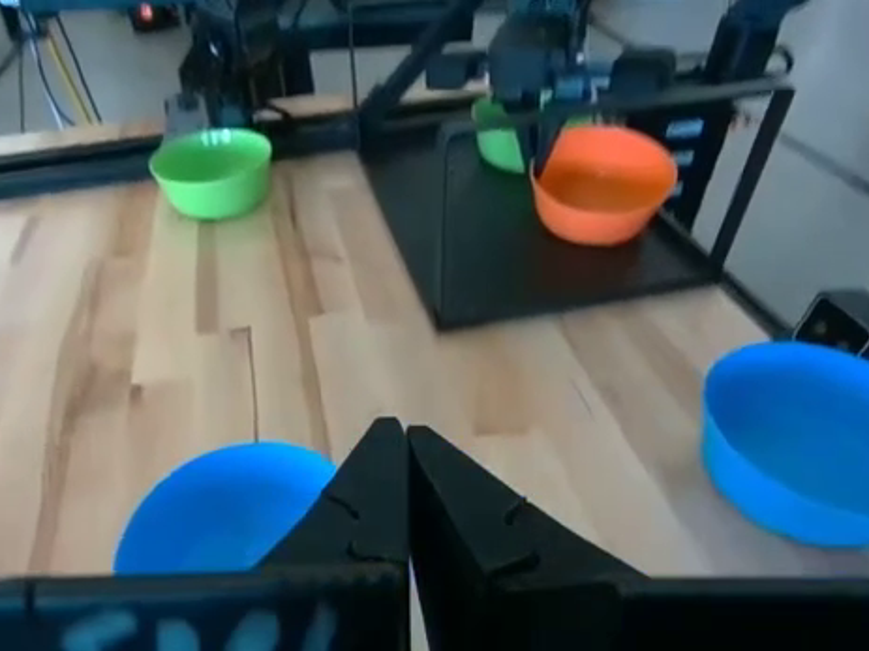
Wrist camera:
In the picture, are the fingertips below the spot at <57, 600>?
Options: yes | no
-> no
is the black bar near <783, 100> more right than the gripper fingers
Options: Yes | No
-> Yes
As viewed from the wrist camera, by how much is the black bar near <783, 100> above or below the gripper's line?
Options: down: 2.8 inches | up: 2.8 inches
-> up: 2.8 inches
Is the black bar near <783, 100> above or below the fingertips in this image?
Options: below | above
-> above
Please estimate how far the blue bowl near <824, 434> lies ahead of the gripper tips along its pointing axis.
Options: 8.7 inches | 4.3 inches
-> 8.7 inches
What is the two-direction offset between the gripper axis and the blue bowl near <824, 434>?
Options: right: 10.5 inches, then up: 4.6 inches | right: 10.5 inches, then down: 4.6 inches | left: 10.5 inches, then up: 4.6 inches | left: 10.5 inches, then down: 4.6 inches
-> right: 10.5 inches, then down: 4.6 inches
